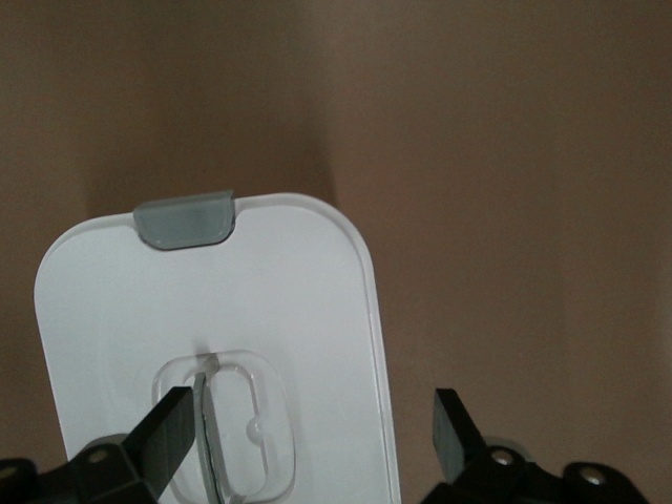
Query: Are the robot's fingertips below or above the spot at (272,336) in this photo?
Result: Below
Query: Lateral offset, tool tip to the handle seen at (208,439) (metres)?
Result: 0.080 metres left
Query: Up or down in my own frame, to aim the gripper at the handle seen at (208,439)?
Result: Down
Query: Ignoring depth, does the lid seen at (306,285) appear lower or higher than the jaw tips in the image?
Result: Higher
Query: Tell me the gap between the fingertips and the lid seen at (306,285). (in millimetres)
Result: About 118 millimetres
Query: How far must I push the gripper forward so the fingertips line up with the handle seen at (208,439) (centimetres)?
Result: About 10.9 centimetres
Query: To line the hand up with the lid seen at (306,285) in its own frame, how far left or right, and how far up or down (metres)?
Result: 0.012 metres left; 0.033 metres up
